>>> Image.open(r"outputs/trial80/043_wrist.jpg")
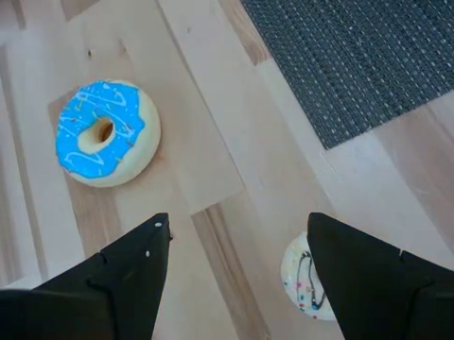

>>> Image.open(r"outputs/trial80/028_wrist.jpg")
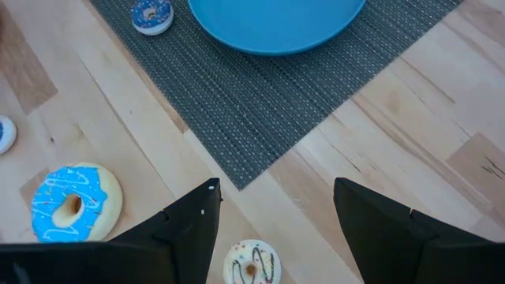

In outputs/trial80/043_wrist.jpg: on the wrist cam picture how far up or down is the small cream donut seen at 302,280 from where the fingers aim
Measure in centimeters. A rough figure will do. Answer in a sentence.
In the end effector frame, the vertical misalignment between the approach axis and the small cream donut seen at 302,280 is 6 cm down.
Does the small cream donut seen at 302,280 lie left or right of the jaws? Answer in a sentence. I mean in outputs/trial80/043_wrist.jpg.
To bring the tool in line with the small cream donut seen at 302,280, nudge it right.
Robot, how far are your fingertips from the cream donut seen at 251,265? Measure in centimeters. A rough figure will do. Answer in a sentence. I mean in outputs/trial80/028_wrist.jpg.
The Euclidean distance from the gripper fingertips to the cream donut seen at 251,265 is 15 cm.
